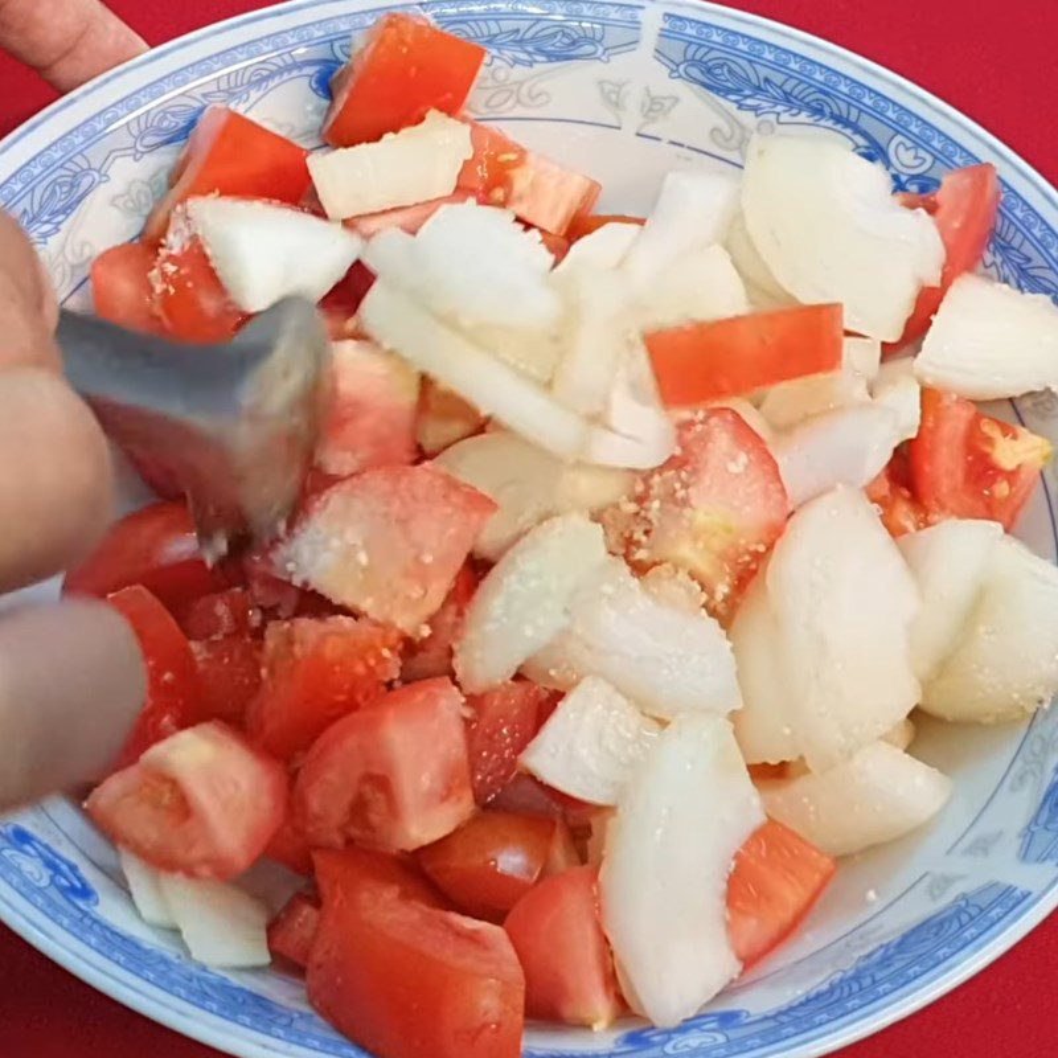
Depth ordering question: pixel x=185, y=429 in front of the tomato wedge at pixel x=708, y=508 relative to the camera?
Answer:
yes
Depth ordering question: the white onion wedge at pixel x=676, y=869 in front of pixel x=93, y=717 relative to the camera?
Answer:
no
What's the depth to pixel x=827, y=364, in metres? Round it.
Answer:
Its depth is about 0.42 metres.
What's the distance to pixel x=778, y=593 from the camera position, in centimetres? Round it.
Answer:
Approximately 41 centimetres.
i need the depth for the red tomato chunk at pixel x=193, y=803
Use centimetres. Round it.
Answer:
Roughly 38 centimetres from the viewpoint.
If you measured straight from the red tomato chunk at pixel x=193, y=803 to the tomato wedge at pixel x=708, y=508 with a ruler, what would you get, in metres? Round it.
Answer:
About 0.12 metres apart.
